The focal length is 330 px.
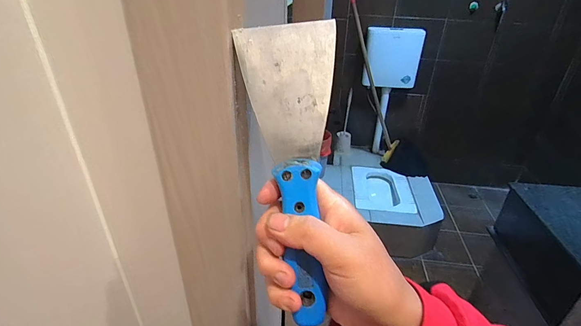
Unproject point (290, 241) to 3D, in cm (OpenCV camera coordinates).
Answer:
(0.0, 5.1, 21.2)

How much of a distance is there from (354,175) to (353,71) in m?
0.728

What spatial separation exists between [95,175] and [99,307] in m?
0.145

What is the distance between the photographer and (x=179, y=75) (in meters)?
0.238

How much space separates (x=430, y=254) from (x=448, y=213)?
52.0 centimetres

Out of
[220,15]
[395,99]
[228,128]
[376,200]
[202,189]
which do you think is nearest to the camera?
[220,15]

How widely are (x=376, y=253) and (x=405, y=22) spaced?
7.325 feet

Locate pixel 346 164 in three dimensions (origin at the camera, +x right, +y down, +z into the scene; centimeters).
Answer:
(42.5, 1.4, 245.3)

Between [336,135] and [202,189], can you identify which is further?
[336,135]

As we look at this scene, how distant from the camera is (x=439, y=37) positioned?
2191 mm

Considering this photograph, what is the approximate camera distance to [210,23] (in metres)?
0.219

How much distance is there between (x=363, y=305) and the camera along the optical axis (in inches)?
7.92

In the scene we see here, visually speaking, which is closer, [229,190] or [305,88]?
[305,88]

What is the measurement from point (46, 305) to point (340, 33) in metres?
2.045

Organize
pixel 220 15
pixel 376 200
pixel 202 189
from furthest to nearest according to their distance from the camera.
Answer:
1. pixel 376 200
2. pixel 202 189
3. pixel 220 15

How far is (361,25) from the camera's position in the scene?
207.4cm

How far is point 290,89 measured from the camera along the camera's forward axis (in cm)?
23.6

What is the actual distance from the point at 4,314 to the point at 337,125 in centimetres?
236.1

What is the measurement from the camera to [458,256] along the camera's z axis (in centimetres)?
199.2

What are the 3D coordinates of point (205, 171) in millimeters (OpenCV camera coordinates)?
(-72, 7, 277)

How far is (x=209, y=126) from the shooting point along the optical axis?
257 millimetres

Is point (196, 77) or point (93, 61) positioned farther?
point (93, 61)

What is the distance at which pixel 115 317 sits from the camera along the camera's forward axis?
37.0cm
